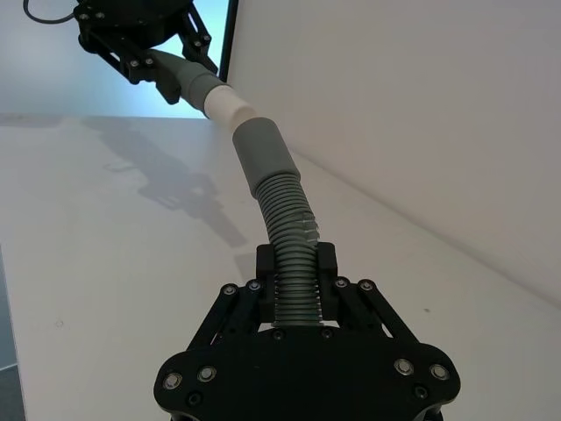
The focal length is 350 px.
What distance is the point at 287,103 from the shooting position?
641 millimetres

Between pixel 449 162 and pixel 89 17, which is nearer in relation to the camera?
pixel 89 17

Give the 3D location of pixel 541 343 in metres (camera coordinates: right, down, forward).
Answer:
(0.215, 0.110, 0.283)

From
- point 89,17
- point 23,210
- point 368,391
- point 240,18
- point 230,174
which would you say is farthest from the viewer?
point 240,18

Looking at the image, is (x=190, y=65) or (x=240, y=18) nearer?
(x=190, y=65)

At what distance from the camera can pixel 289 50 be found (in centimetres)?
61.3

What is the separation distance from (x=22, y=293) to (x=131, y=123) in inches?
15.20

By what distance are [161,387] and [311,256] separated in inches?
3.27

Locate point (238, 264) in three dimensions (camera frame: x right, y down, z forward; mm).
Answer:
(-40, 49, 316)

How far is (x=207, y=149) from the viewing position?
1.743ft

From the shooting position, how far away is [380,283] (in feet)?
1.04

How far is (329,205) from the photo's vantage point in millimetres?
442

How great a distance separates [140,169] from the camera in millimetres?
434

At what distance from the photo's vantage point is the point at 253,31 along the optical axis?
707 mm

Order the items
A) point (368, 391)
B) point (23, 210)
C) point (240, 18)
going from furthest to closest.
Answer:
point (240, 18)
point (23, 210)
point (368, 391)

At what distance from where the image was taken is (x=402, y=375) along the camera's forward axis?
0.10 metres

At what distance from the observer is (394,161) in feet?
1.55

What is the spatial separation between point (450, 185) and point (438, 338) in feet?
0.69

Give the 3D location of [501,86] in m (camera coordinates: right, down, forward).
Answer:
(0.229, -0.129, 0.355)

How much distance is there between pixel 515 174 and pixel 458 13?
18.9cm

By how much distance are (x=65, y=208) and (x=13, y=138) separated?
200 millimetres

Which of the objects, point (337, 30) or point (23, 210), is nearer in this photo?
point (23, 210)

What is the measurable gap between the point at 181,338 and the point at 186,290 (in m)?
0.05
